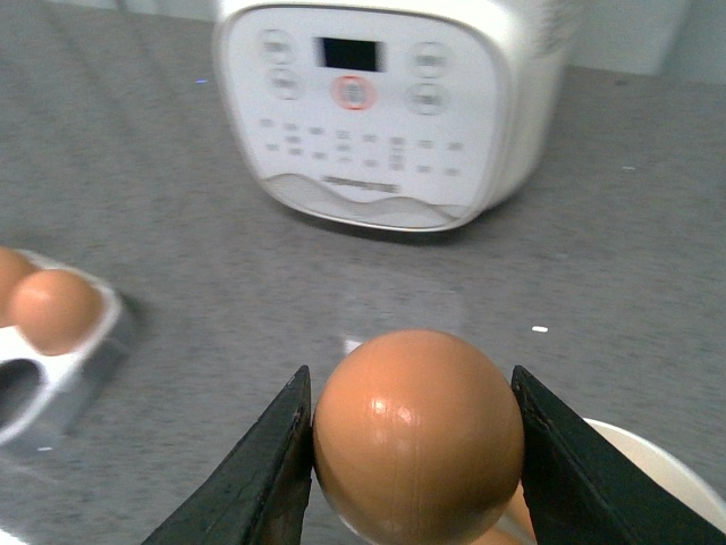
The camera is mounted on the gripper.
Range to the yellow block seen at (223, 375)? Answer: I can't see the yellow block here.
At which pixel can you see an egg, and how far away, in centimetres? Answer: (416, 432), 7.4cm
